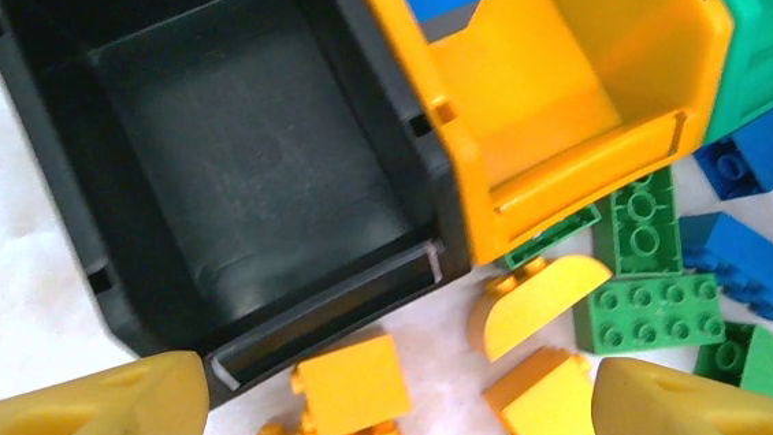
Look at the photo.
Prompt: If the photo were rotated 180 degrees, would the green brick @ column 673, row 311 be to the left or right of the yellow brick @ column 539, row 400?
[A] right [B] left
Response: B

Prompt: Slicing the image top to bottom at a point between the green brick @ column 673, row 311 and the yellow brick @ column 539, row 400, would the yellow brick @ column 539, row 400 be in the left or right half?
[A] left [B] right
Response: A

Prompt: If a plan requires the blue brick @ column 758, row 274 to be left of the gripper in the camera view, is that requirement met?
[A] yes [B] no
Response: B

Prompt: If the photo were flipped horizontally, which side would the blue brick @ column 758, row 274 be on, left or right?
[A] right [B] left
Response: B

